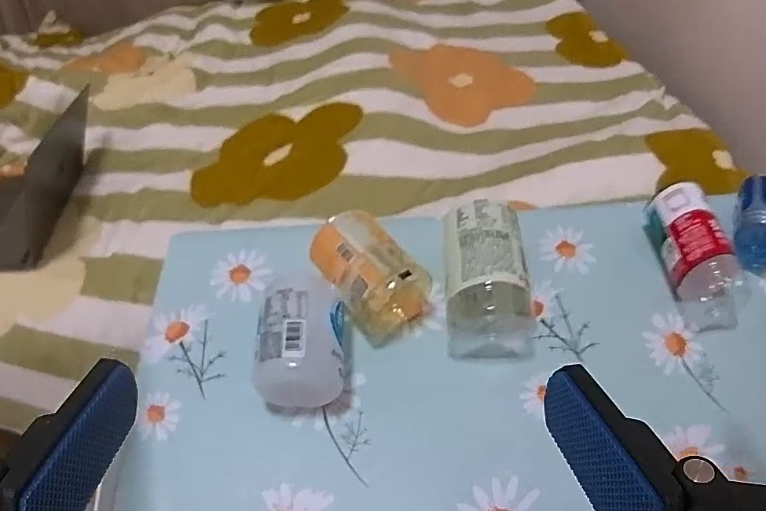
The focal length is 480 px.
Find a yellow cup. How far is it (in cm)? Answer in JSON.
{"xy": [372, 277], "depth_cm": 32.7}
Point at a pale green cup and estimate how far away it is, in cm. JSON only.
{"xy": [486, 281], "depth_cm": 31.1}
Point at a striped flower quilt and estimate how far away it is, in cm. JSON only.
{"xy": [347, 100], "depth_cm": 85.0}
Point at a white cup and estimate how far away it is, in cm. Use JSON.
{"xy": [298, 341], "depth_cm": 29.2}
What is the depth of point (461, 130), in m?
0.813
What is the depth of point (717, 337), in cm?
31.6
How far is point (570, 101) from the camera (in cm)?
84.3
